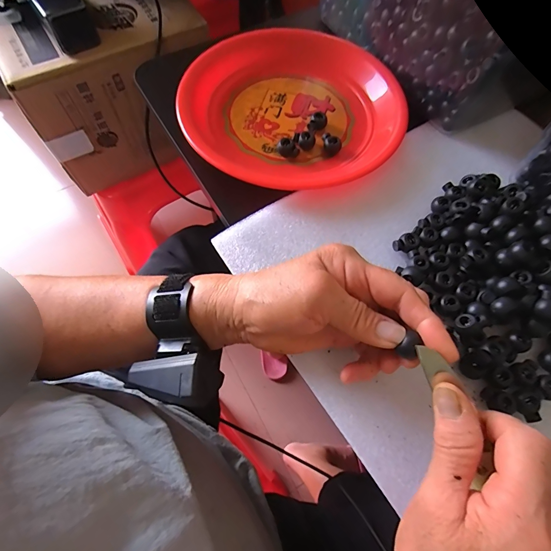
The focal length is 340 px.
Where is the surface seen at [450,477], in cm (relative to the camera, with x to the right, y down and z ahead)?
(9.1, 10.5, 17.7)

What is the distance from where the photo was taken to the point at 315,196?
32.0 centimetres

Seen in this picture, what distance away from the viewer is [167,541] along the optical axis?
0.198m

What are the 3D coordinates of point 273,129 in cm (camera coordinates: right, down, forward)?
(-0.2, -15.5, 35.9)

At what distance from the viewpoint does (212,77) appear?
1.234 ft

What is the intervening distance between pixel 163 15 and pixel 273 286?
50.1cm

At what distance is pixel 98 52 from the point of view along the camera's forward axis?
464 mm

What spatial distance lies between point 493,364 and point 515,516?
109mm

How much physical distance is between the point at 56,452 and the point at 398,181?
0.344m

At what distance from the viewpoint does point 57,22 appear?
427 mm

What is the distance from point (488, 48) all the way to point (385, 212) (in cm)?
15.6

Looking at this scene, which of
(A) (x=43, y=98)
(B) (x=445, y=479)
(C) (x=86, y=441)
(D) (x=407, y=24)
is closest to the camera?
(B) (x=445, y=479)

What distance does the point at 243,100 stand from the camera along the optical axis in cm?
37.7

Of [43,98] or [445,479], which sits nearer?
[445,479]

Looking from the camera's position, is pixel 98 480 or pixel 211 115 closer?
pixel 98 480

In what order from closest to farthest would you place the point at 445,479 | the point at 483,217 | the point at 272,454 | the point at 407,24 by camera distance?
the point at 445,479, the point at 483,217, the point at 407,24, the point at 272,454

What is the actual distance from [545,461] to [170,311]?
23.1cm

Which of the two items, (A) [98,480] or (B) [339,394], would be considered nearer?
(A) [98,480]

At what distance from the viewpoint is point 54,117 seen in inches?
19.14

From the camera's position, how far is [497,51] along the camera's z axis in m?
0.283

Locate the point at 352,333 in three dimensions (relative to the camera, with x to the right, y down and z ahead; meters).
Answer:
(0.049, 0.037, 0.216)

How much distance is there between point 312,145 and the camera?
34.6 centimetres

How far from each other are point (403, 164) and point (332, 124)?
0.086 m
